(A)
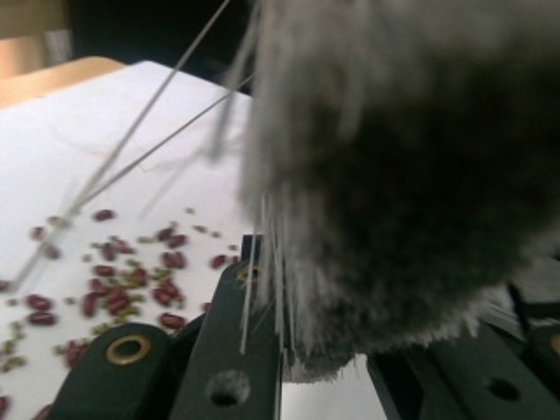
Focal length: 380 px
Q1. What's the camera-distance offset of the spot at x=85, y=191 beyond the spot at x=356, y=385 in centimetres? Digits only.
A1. 9.1

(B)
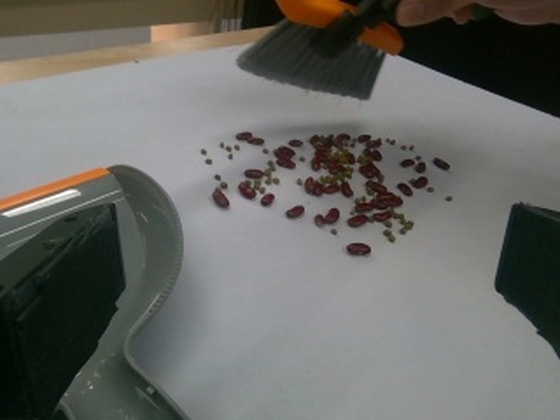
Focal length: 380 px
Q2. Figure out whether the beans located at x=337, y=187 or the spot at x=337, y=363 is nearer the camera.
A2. spot at x=337, y=363

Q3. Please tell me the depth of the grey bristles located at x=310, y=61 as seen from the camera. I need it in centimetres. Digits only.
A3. 31.5

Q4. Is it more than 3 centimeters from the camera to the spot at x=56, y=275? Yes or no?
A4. Yes.

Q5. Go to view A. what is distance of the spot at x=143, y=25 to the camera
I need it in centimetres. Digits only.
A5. 106.8

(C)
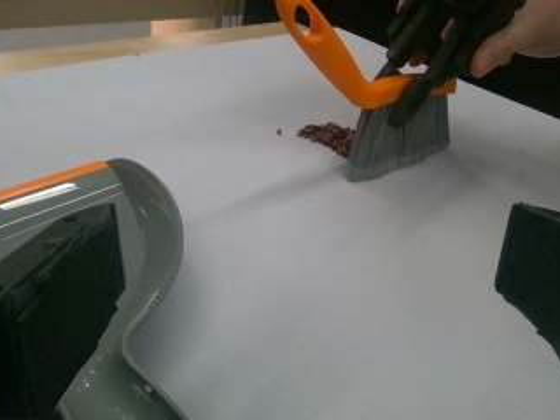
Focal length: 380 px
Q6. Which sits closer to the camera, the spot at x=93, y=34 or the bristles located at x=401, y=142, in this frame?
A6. bristles located at x=401, y=142

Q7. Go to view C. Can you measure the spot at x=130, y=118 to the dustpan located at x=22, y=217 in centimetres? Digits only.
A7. 13.8

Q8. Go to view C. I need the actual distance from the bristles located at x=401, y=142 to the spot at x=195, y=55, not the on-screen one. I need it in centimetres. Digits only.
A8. 27.7

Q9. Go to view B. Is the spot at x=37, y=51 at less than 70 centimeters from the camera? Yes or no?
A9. No.

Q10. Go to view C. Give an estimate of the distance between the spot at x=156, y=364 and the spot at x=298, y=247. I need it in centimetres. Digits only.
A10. 10.9

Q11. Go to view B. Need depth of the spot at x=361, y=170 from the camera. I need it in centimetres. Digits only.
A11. 32.9

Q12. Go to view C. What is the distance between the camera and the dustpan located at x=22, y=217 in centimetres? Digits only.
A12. 21.2

